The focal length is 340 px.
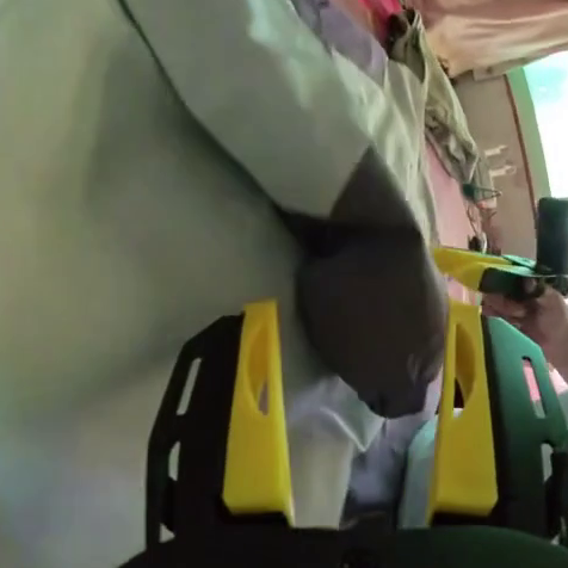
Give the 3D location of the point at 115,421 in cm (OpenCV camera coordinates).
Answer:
(-7.1, 5.3, 12.3)

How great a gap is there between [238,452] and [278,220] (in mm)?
162

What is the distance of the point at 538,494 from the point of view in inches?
1.89

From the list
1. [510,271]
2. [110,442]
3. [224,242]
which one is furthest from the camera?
[510,271]

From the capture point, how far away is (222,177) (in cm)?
18.4

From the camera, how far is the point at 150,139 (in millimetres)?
151

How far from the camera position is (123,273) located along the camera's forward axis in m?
0.138

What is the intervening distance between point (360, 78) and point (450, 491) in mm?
470

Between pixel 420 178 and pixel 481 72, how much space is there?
105.7 centimetres

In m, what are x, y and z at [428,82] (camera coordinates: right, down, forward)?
(0.276, -0.423, 0.582)

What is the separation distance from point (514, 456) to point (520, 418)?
0.46 inches

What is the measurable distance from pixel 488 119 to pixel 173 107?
4.717 feet

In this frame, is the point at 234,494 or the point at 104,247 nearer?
the point at 234,494

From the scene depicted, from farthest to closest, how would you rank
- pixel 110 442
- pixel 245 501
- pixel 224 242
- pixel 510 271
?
pixel 510 271
pixel 224 242
pixel 110 442
pixel 245 501

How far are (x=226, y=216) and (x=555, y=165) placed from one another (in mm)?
1627

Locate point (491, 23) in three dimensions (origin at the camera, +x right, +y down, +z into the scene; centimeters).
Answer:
(60.8, -87.5, 76.4)

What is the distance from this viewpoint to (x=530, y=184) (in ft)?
3.693

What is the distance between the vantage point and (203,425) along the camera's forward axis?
8.1 cm

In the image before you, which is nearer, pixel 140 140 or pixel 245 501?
pixel 245 501

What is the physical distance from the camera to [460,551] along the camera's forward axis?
0.127 feet

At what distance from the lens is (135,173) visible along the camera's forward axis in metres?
0.145

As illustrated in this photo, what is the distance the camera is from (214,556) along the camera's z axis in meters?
0.047

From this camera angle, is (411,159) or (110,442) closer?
(110,442)
